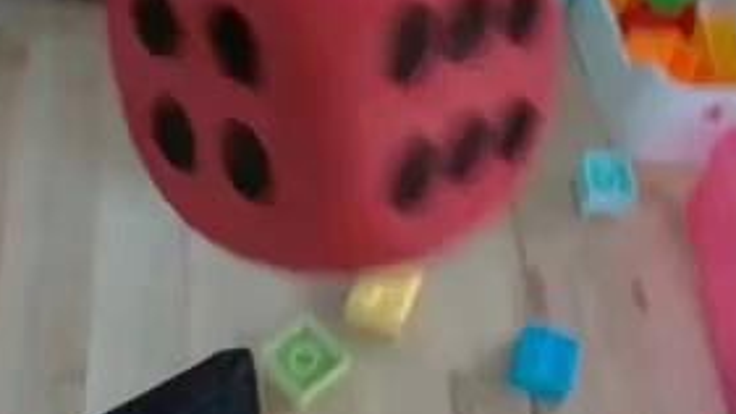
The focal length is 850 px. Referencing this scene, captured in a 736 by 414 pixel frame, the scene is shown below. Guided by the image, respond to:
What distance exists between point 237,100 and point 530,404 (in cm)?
31.4

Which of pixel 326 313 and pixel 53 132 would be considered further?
pixel 53 132

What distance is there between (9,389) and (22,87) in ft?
0.60

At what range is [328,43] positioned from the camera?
0.16 m

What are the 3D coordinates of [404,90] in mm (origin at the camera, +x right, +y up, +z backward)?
(8, 23, -172)

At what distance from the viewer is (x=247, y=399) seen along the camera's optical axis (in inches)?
4.11

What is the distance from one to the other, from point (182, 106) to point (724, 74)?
0.49m

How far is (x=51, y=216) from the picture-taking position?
1.532 feet

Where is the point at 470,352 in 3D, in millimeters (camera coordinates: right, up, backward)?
(56, -79, -460)

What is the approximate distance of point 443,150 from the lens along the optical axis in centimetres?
18.5

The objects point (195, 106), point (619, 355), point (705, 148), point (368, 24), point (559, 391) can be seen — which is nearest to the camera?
point (368, 24)

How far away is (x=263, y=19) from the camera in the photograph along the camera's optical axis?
0.549 ft

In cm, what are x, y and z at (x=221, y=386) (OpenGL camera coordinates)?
(-1.6, -2.0, -9.5)

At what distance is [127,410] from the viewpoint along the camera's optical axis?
0.09m

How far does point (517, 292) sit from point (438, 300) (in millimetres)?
47

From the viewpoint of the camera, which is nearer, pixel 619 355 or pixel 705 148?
pixel 619 355

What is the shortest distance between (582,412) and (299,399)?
0.15m

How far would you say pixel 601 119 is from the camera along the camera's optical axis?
0.57 metres

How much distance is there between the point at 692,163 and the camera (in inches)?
21.86

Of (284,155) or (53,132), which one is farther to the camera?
(53,132)

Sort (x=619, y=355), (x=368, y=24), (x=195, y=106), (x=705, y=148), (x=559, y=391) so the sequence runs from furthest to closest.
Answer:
(x=705, y=148), (x=619, y=355), (x=559, y=391), (x=195, y=106), (x=368, y=24)

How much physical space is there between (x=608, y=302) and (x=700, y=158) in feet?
0.44

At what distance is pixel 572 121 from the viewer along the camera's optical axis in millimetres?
567
